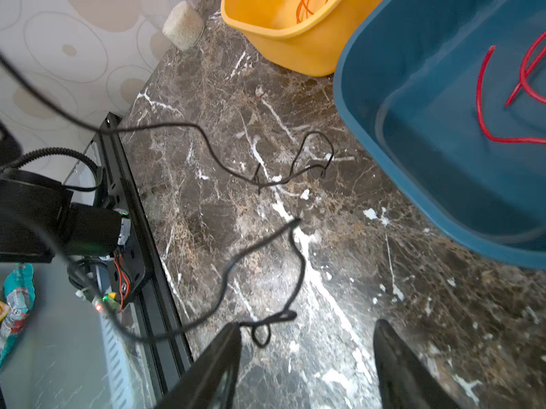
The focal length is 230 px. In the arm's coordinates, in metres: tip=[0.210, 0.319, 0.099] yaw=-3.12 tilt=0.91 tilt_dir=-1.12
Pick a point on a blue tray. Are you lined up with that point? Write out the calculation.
Blue tray: pixel (535, 205)
Going straight down, the gripper lands at: (360, 312)
Offset right in the picture ≈ 0.109 m
Offset up in the picture ≈ 0.059 m
Picture right, in the arm's axes = (cos(yaw), sin(yaw)) = (cos(-3.12), sin(-3.12)) = (-1.000, -0.022)
Picture up, in the arm's axes = (-sin(yaw), cos(yaw)) = (0.022, -1.000)
Move = offset right * picture right + offset up * picture up = 0.109 * (-1.000, -0.022) + 0.059 * (0.022, -1.000) = (-0.108, -0.061) m
Target = tip + move = (0.210, 0.319) + (-0.108, -0.061) = (0.102, 0.258) m
Distance to move = sqrt((-0.108)^2 + (-0.061)^2) = 0.124 m
Lined up (within 0.02 m)? 0.124 >= 0.02, so no
